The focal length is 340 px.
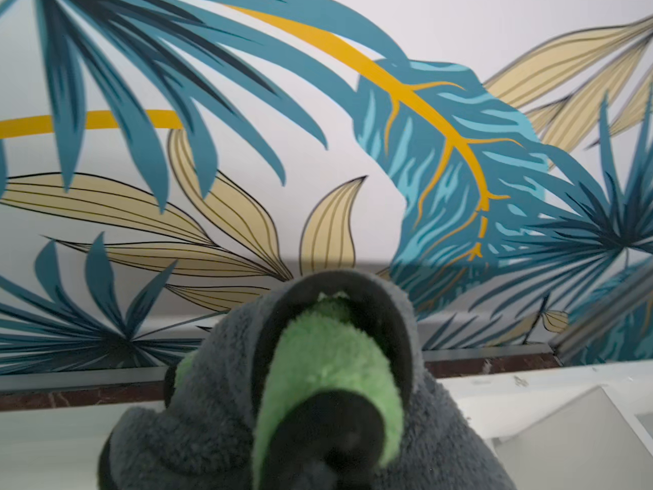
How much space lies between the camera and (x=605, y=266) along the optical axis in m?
0.655

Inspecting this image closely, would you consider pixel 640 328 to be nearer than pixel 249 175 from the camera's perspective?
No

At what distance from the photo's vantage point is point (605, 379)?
240 millimetres

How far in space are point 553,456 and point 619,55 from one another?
14.39 inches

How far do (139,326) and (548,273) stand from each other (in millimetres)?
669

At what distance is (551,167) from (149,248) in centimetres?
49.7

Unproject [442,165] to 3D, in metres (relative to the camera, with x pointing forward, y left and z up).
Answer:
(0.402, -0.131, 0.086)

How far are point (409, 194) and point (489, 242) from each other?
0.608 feet

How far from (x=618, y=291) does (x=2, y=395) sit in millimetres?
1048

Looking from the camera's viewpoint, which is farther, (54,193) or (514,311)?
(514,311)

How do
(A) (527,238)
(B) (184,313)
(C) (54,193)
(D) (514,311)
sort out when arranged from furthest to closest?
(D) (514,311) → (A) (527,238) → (B) (184,313) → (C) (54,193)

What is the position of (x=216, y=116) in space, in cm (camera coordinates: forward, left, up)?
(29.5, 9.8, 10.7)

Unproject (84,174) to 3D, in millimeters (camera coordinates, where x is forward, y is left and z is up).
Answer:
(297, 223, 60)

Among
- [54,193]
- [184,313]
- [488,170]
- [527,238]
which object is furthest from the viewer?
[527,238]

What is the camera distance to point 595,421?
0.790 feet

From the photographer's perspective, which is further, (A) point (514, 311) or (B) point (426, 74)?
(A) point (514, 311)

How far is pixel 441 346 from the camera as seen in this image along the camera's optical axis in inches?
28.15

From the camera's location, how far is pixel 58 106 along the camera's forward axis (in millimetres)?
255

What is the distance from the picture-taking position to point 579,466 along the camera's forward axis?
24.8 cm

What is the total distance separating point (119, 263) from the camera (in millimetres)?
373

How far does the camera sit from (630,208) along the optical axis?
551mm

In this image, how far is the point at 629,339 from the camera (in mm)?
721

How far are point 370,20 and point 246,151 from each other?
15.0cm
